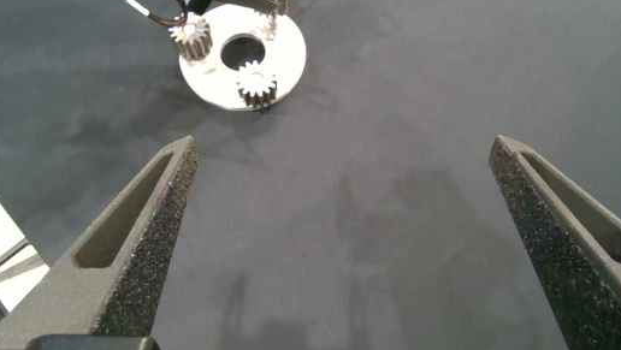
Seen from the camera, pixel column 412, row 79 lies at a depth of 43.1 cm.
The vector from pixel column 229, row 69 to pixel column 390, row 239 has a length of 24.4 cm.
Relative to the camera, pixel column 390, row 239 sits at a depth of 37.4 cm.
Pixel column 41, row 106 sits 40.8 cm from the camera.
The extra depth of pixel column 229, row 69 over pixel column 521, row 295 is 5.5 cm.
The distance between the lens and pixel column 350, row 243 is 37.2 cm.
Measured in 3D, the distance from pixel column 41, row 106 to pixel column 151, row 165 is 39.3 cm.
